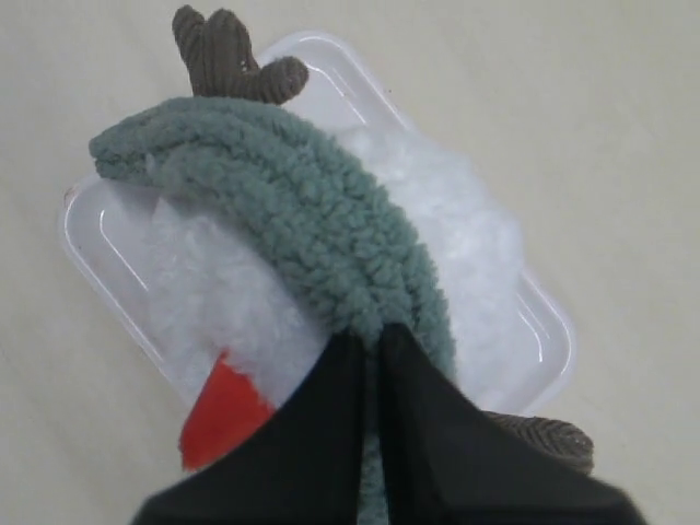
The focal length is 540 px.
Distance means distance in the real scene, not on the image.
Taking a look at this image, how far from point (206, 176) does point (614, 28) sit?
1.101 ft

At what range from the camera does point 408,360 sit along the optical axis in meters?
0.097

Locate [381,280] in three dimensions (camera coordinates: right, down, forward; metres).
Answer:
(0.007, 0.009, 0.121)

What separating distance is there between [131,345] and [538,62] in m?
0.298

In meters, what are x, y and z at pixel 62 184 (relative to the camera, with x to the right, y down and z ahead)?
(-0.154, -0.031, 0.293)

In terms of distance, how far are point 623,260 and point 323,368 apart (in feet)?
1.004

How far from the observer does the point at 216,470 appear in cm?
6.4

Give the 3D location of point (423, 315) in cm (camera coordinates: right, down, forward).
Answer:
(1.7, 1.7, 12.5)

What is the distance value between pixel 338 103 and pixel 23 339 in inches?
8.39

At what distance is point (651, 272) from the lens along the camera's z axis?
346 millimetres

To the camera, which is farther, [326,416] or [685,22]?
[685,22]

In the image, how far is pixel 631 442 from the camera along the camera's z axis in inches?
13.00

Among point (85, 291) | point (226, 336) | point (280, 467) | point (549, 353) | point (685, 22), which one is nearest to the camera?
point (280, 467)

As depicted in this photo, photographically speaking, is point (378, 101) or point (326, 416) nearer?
point (326, 416)

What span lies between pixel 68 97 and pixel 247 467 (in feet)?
0.977

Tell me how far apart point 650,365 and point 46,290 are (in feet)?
1.160

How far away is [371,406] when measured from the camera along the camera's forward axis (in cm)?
11.6

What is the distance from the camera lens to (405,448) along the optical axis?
2.89 inches

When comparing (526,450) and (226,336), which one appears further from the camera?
(226,336)

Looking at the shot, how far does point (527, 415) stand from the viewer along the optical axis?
0.320m

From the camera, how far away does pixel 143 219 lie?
0.294 m

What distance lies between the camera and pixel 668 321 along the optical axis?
344 millimetres

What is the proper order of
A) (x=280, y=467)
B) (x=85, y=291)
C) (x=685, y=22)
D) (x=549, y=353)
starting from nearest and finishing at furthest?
(x=280, y=467) < (x=85, y=291) < (x=549, y=353) < (x=685, y=22)
